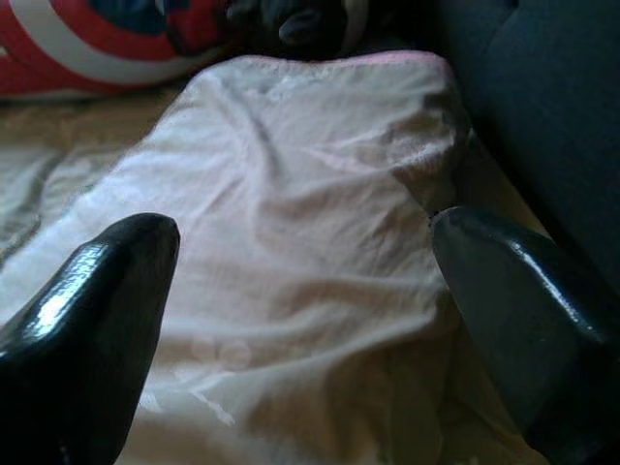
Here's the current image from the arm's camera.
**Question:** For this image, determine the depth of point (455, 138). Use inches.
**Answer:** Looks like 15.6 in.

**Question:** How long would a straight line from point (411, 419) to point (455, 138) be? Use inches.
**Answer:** I get 11.0 in.

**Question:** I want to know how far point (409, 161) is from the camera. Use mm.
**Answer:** Point (409, 161) sits about 343 mm away.

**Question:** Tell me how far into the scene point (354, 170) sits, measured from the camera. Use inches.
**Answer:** Point (354, 170) sits about 13.6 in away.

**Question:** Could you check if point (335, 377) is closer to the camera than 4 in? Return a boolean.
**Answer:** False

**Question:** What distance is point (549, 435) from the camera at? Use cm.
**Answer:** Depth: 6.6 cm.

